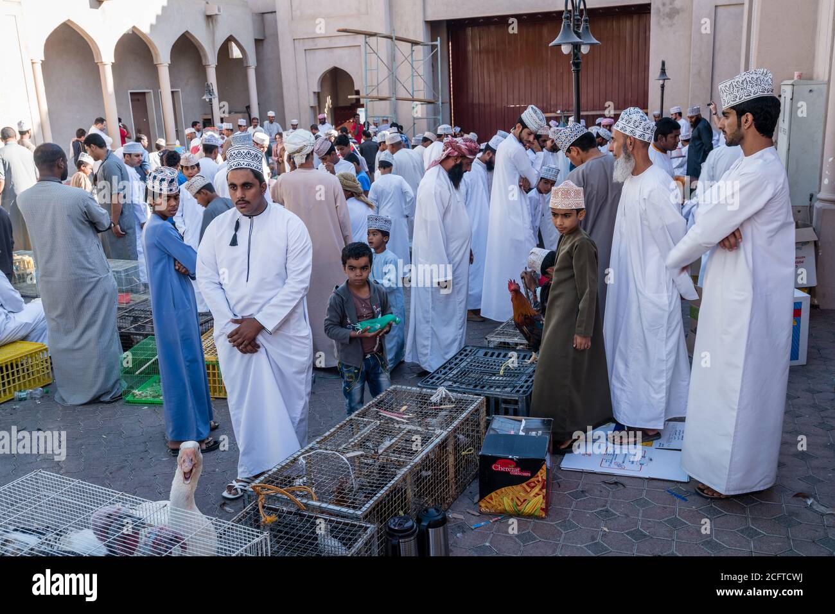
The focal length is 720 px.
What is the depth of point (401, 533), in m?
3.057
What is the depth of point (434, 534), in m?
3.180
